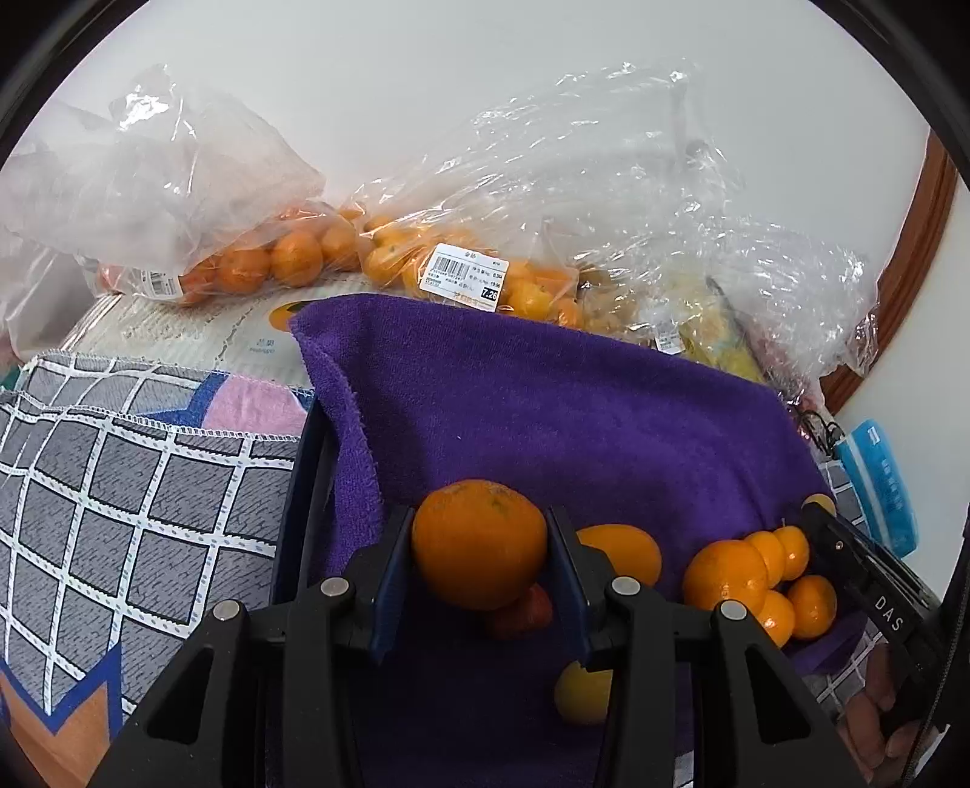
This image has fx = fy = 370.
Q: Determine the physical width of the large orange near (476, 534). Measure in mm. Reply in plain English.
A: The real-world width of the large orange near (476, 534) is close to 38mm.
